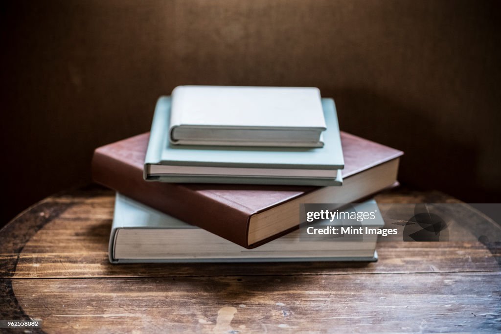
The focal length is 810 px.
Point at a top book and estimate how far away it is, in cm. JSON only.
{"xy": [247, 116], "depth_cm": 72.9}
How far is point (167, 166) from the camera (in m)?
0.698
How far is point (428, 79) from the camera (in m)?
0.912
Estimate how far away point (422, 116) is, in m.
0.934
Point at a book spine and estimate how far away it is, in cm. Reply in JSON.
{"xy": [172, 199], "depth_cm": 70.5}
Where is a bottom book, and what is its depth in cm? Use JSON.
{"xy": [209, 247], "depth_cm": 70.6}
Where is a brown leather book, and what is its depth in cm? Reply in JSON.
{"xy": [242, 202], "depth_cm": 66.9}
